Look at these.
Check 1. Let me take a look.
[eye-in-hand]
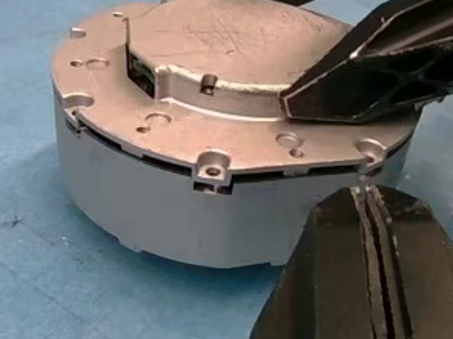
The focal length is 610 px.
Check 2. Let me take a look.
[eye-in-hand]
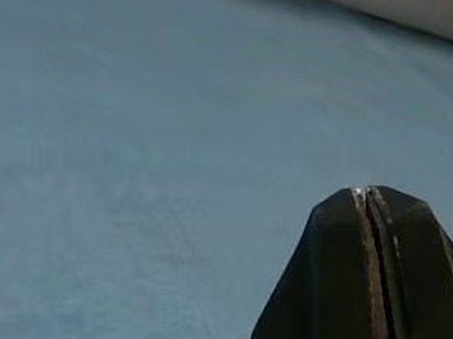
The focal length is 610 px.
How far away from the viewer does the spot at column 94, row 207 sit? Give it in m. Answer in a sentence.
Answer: The camera is separated from the spot at column 94, row 207 by 0.212m.
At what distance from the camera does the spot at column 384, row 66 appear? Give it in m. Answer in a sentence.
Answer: Measured from the camera, the spot at column 384, row 66 is 0.487m away.
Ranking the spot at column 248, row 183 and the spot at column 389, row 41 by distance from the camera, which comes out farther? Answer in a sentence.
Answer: Of the spot at column 248, row 183 and the spot at column 389, row 41, the one farther from the camera is the spot at column 389, row 41.
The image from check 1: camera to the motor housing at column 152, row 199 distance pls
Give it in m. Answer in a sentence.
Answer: From the lens, the motor housing at column 152, row 199 is about 0.125m away.
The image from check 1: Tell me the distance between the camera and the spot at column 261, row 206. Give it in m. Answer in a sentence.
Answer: From the lens, the spot at column 261, row 206 is about 0.122m away.
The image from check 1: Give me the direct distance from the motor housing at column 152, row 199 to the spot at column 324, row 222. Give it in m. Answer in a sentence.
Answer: A string stretched from the motor housing at column 152, row 199 to the spot at column 324, row 222 would measure 0.052m.
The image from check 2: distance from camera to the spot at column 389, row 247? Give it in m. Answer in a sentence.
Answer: The image puts the spot at column 389, row 247 at a depth of 0.077m.
